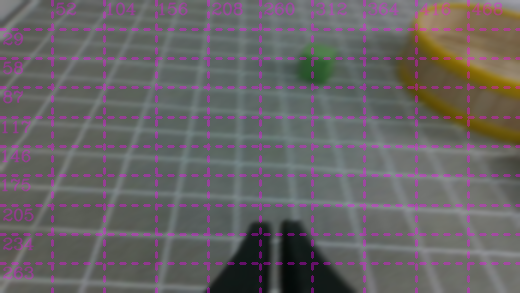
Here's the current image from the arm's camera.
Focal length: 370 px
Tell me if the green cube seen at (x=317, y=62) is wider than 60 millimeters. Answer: No.
